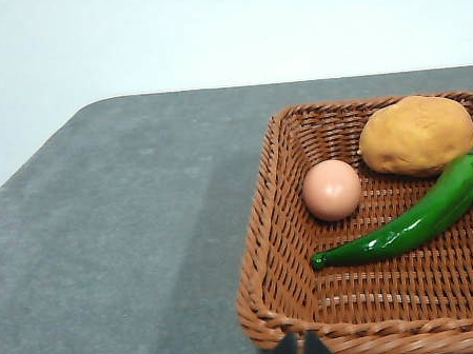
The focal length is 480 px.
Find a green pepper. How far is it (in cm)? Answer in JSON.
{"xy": [409, 220], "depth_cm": 30.9}
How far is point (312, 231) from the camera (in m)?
0.341
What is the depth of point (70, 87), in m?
0.685
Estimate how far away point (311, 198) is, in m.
0.333
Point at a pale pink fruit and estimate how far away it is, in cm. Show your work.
Pixel: (332, 189)
Edge pixels: (302, 190), (360, 190)
Span in pixels = 360 − 302 = 58 px
Actual span ≈ 4.2 cm
Depth = focal length × actual span / span in pixels = 480 × 4.2 / 58 = 34.8 cm
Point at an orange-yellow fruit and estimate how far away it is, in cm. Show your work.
Pixel: (416, 135)
Edge pixels: (417, 96), (417, 176)
Span in pixels = 176 − 96 = 80 px
Actual span ≈ 6.3 cm
Depth = focal length × actual span / span in pixels = 480 × 6.3 / 80 = 37.8 cm
